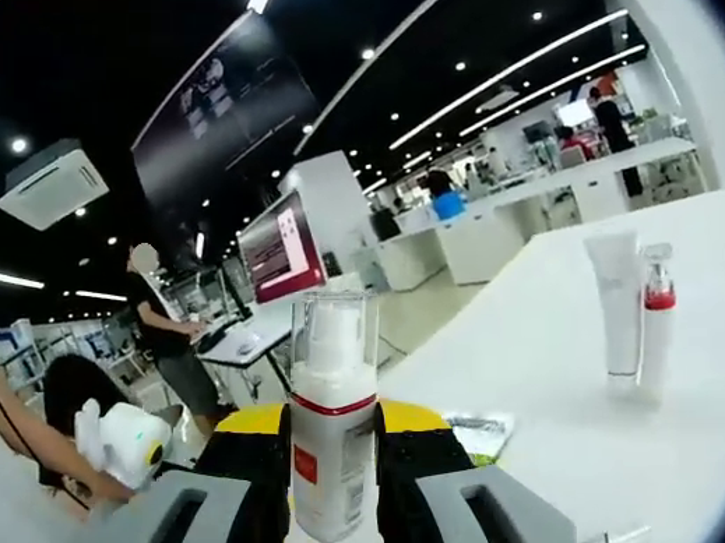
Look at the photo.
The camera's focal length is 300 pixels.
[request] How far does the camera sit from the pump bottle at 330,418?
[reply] 9.2 cm
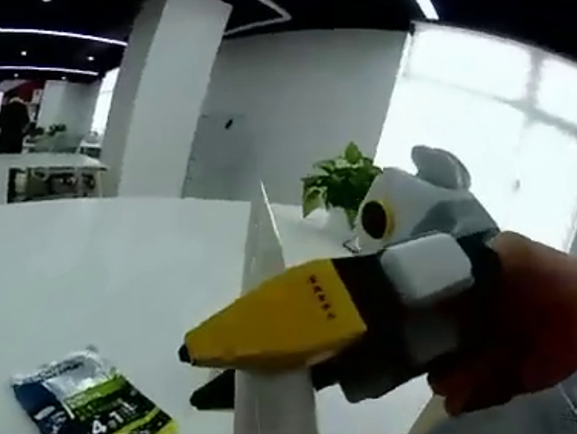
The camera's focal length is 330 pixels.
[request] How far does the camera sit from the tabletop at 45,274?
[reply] 43.5 cm
